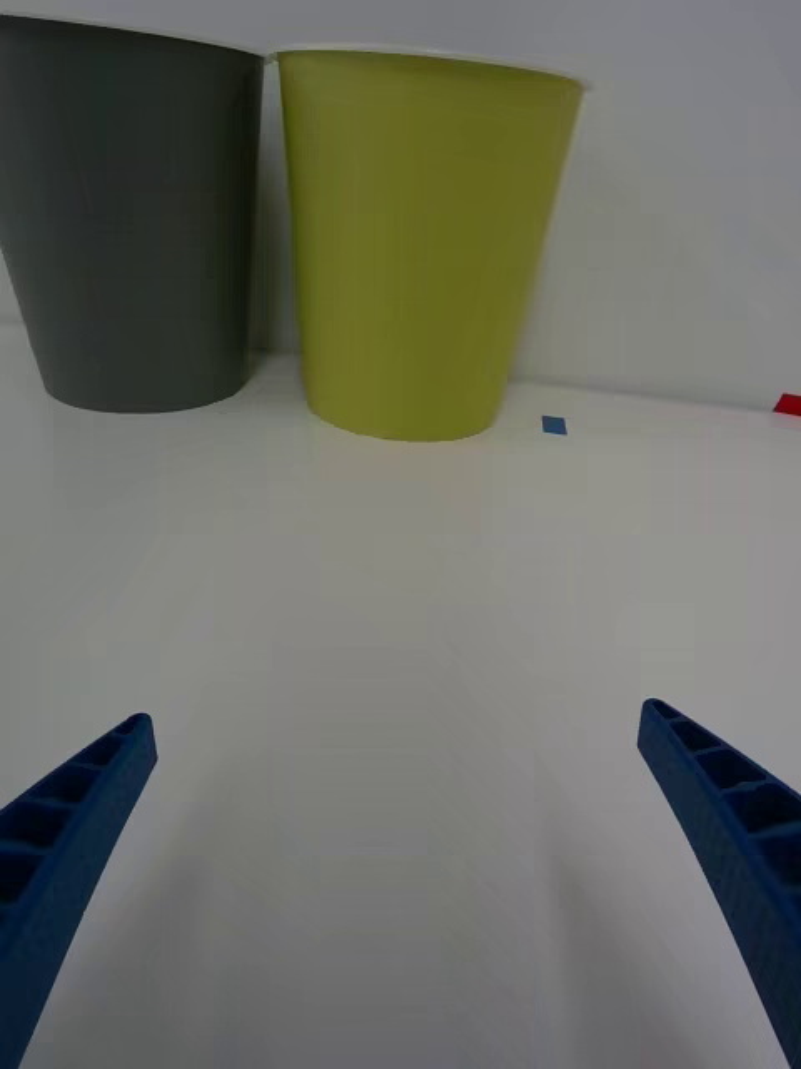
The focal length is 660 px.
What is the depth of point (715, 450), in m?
0.52
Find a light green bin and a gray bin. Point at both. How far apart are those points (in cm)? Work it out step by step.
Light green bin: at (419, 243), depth ≈ 39.8 cm
Gray bin: at (132, 219), depth ≈ 40.2 cm
Offset across the image ≈ 17.8 cm
Depth offset = 40.2 − 39.8 = 0.4 cm
Straight-line distance = √(offset across the image² + depth offset²) = √(17.8² + 0.4²) = 17.8 cm
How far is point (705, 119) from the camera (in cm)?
50.1
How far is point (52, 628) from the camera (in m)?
0.28
